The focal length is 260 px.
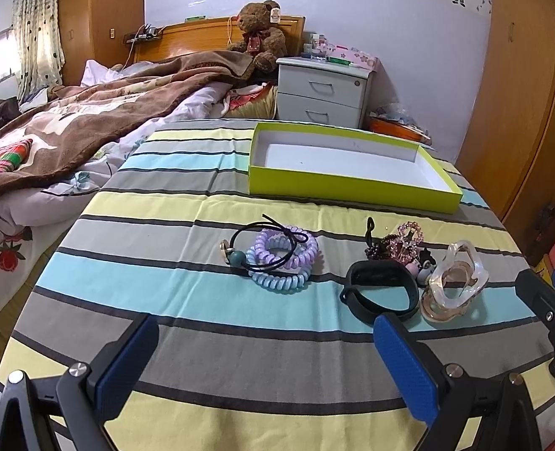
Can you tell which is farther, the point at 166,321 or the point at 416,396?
the point at 166,321

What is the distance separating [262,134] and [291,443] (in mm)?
379

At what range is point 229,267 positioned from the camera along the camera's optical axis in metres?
0.20

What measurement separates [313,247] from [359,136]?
26.0 centimetres

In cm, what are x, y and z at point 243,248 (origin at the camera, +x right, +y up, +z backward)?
(-2.9, -2.0, -22.0)

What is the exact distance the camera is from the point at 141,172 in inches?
12.08

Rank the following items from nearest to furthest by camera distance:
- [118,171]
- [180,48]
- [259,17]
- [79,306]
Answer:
1. [79,306]
2. [118,171]
3. [259,17]
4. [180,48]

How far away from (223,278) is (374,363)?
5.05 inches

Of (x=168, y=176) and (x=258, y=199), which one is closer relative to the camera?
(x=258, y=199)

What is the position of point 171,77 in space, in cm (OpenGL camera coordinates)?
(-46.3, 67.4, -95.9)

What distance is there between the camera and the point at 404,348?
0.263 ft

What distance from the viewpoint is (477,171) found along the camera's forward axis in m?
0.92

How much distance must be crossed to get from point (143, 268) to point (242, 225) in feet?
0.33

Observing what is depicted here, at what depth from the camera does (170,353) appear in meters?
0.14

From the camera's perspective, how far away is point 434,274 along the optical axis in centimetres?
17.4

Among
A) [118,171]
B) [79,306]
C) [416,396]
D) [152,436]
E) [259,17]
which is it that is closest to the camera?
[416,396]

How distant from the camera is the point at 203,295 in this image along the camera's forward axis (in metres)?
0.18

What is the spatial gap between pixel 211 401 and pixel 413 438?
0.430 feet

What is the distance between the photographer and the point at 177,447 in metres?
0.10

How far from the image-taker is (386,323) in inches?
3.87

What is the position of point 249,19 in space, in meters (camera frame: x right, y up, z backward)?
(-0.122, 1.035, -0.988)

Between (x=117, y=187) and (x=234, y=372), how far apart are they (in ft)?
0.87
